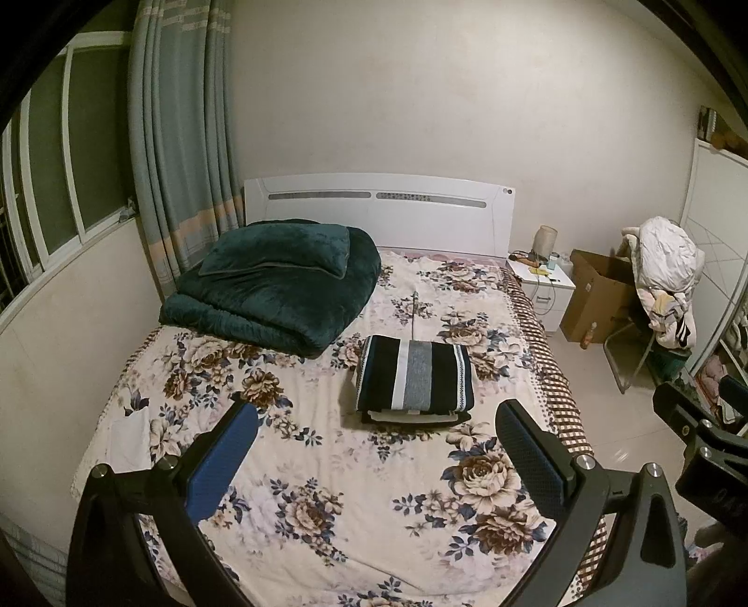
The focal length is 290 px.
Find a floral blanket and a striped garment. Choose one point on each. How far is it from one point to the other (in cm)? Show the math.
Floral blanket: pixel (336, 511), depth ≈ 51.9 cm
Striped garment: pixel (424, 380), depth ≈ 71.5 cm
Gap in the image plane ≈ 33.8 cm
Depth gap = 71.5 − 51.9 = 19.6 cm
Straight-line distance = √(gap in the image plane² + depth gap²) = √(33.8² + 19.6²) = 39.1 cm
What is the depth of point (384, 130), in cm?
139.7
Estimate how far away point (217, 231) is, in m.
1.503
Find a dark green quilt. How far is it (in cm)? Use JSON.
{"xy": [294, 310], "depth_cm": 93.9}
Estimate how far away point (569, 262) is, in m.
1.611
